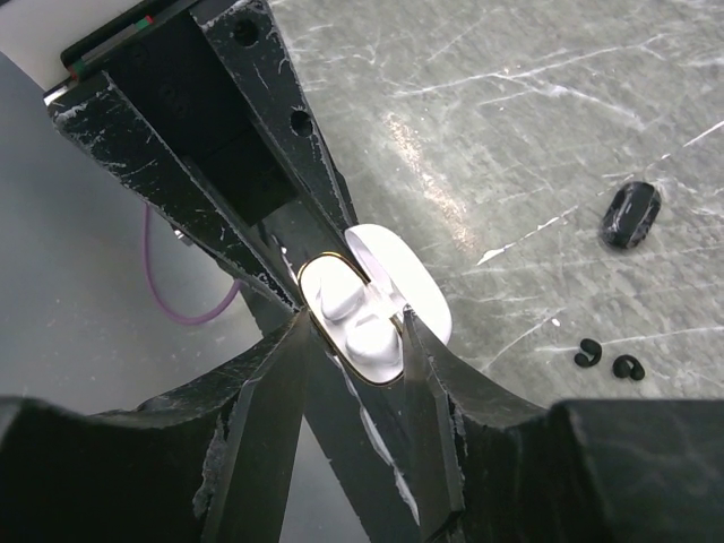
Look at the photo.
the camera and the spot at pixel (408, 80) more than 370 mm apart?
yes

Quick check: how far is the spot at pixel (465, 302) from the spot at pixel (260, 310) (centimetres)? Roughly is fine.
~20 cm

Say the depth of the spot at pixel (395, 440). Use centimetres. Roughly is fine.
~41 cm

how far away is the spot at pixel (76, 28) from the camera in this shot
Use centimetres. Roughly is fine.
~13 cm

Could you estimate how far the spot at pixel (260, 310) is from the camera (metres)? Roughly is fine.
~0.45 m

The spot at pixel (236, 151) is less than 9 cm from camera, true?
no

